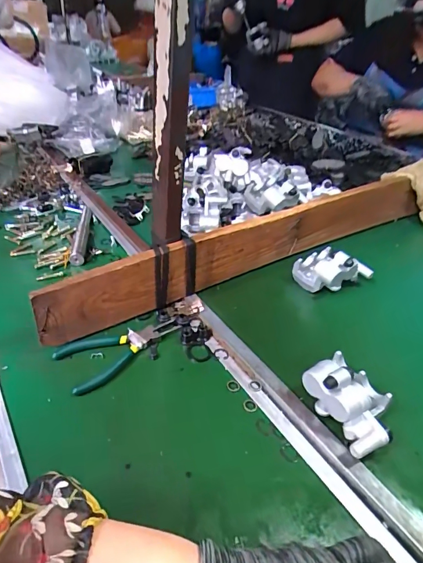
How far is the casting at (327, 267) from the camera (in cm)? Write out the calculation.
Opposite edges: (292, 270), (373, 274)
True span ≈ 12.6 cm
Span in the image = √((373 - 292)² + (274 - 270)²) = 81 px
Focal length ≈ 390 px
Depth = focal length × true span / span in the image = 390 × 12.6 / 81 = 60.7 cm
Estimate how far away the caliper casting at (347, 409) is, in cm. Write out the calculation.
Opposite edges: (319, 362), (388, 444)
True span ≈ 11.3 cm
Span in the image = √((388 - 319)² + (444 - 362)²) = 107 px
Depth = focal length × true span / span in the image = 390 × 11.3 / 107 = 41.2 cm
